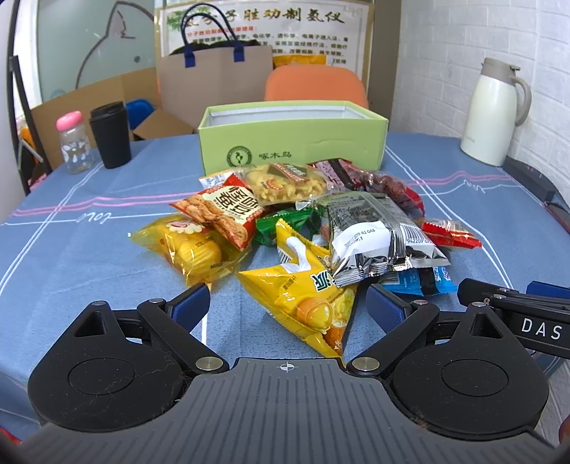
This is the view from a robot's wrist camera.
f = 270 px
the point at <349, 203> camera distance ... 21.9 centimetres
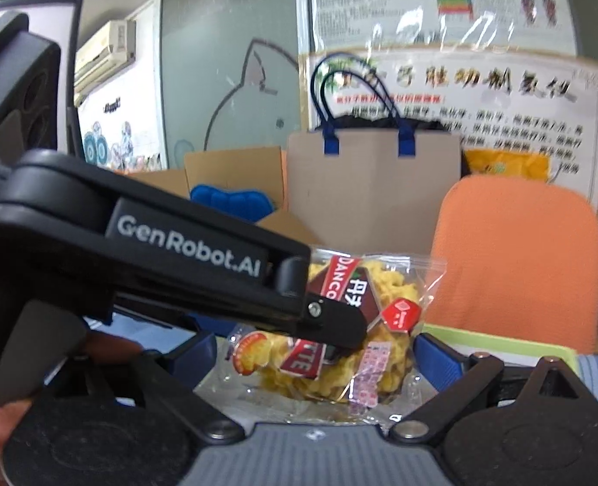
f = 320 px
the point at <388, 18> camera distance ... 75.4 centimetres
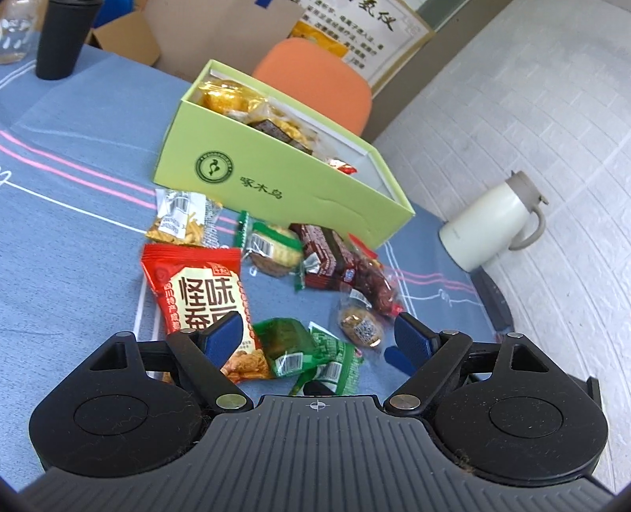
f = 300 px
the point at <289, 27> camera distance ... 64.5 centimetres
